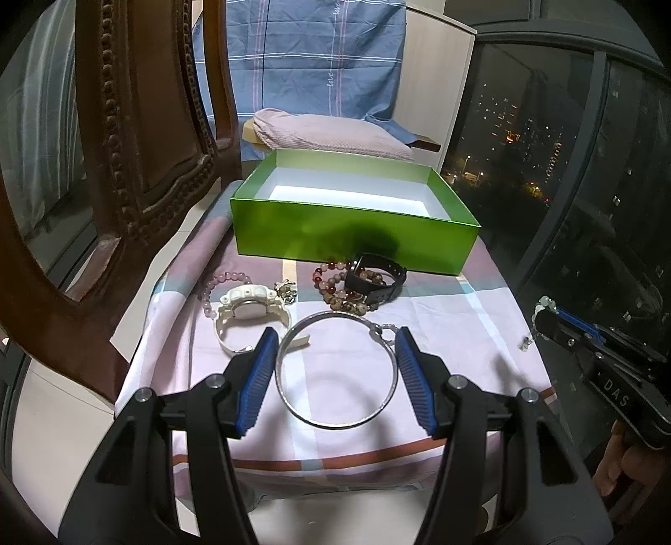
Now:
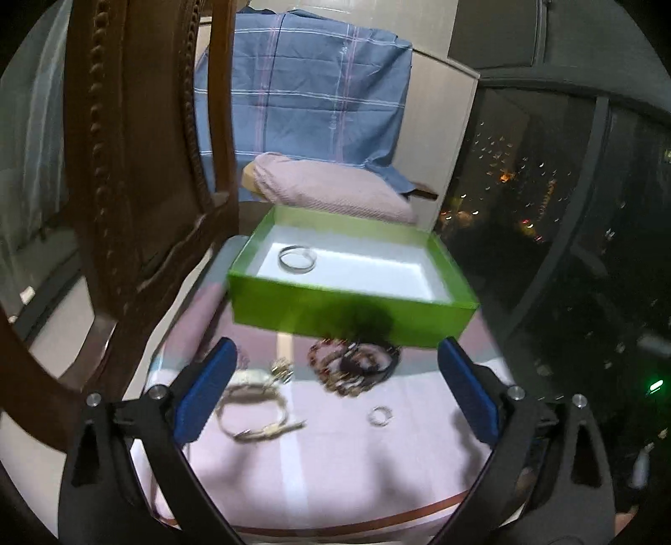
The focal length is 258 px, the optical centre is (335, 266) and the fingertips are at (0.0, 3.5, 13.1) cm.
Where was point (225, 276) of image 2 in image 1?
[228, 210]
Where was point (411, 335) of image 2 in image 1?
[415, 259]
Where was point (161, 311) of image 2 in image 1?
[165, 235]
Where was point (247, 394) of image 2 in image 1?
[251, 314]
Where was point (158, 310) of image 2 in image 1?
[162, 233]
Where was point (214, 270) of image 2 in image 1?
[217, 207]
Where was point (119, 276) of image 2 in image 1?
[124, 197]
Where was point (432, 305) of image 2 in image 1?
[437, 222]
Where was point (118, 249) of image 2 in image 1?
[123, 172]
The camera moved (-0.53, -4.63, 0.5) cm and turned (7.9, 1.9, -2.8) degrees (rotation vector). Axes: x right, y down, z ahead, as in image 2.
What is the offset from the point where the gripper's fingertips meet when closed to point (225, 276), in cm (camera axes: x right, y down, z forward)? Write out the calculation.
Match in image 1: (228, 210)
Lens distortion: too large to triangulate
Depth ≈ 29.3 cm
Right of the camera ≈ -13.4 cm
Down from the camera ≈ 1.3 cm
From the fingertips = (right, down, depth) − fingertips = (-13.4, 1.3, 29.3) − (0.0, 3.5, 13.1) = (-13.4, -2.2, 16.2) cm
Between the fingers? no
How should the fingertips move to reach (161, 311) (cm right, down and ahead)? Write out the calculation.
Match in image 1: (165, 235)
Lens distortion: too large to triangulate
Depth ≈ 18.4 cm
Right of the camera ≈ -15.1 cm
Down from the camera ≈ 3.9 cm
From the fingertips = (right, down, depth) − fingertips = (-15.1, 3.9, 18.4) − (0.0, 3.5, 13.1) = (-15.1, 0.4, 5.3) cm
Between the fingers? no
